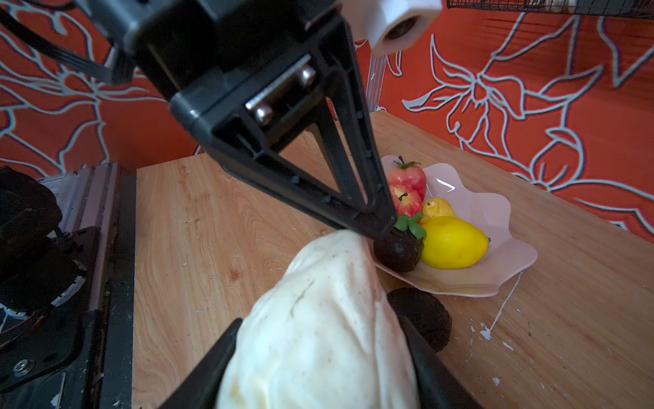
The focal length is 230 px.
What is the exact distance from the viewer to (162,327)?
262 mm

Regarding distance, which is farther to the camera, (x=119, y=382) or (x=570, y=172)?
(x=570, y=172)

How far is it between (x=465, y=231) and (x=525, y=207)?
255 millimetres

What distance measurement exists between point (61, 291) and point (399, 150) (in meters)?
0.640

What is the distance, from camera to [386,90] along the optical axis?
30.04 inches

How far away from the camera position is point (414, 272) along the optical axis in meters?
0.298

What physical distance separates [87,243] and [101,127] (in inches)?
10.93

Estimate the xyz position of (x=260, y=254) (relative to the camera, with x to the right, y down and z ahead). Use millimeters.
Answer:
(-88, 76, 339)

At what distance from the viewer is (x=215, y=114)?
79 mm

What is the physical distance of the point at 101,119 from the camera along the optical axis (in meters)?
0.479

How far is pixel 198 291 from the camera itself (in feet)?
0.965

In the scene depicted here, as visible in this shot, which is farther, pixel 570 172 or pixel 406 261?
pixel 570 172

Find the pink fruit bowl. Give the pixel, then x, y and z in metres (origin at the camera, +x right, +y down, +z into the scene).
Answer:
(496, 270), at (0.212, 0.079, 0.274)

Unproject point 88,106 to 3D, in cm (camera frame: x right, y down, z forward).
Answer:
(-46.6, -17.4, 46.0)

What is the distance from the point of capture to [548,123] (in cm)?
44.1

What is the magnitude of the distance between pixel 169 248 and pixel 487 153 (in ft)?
2.228

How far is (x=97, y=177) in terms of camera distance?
0.478 m

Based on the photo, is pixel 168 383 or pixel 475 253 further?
pixel 475 253
